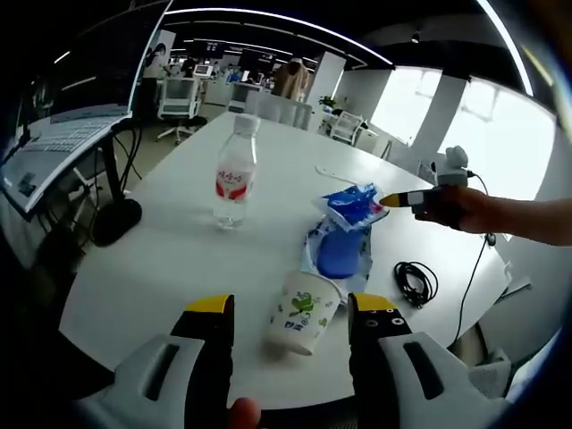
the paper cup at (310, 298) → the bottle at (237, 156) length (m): 0.183
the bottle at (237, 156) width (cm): 4.9
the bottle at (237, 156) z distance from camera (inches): 8.7
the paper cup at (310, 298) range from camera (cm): 17.5
